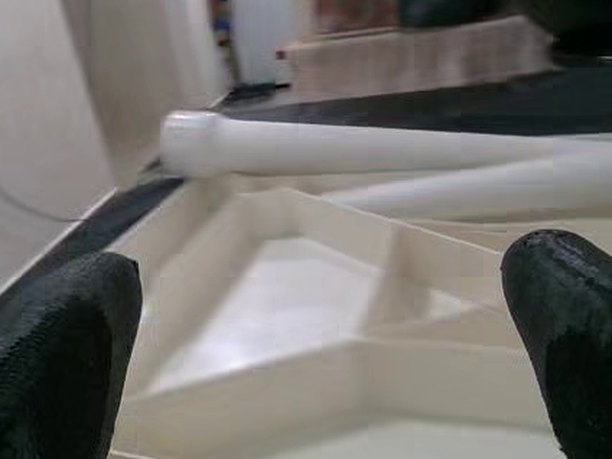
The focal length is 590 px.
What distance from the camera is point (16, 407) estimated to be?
2.50 inches

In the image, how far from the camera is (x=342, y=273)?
290mm

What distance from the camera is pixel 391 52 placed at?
1.06 metres

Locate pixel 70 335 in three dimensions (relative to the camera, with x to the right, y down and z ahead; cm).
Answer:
(-3.0, 1.4, 7.4)

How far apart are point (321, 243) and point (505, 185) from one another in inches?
3.74

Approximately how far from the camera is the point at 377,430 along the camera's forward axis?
196mm

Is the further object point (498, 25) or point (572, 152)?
point (498, 25)

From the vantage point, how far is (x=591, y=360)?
0.251ft

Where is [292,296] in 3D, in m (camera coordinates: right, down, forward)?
(-0.007, 0.033, 0.288)

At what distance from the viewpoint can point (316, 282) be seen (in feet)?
0.96

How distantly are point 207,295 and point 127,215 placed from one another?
0.13 m

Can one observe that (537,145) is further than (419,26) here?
No

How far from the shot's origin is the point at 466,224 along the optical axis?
0.905 ft

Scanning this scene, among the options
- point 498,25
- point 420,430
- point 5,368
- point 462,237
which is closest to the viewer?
point 5,368

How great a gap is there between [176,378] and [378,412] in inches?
3.42

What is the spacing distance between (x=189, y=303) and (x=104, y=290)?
0.684 feet

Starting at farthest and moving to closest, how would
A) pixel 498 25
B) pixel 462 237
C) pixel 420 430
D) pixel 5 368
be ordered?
pixel 498 25
pixel 462 237
pixel 420 430
pixel 5 368

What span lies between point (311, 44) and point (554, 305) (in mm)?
1066

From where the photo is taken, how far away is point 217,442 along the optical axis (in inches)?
8.10

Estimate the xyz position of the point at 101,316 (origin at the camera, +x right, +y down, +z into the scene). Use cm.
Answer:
(-2.9, 1.2, 8.3)

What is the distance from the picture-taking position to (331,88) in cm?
110.9

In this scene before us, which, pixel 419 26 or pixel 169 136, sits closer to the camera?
pixel 169 136

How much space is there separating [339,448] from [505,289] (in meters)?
0.11
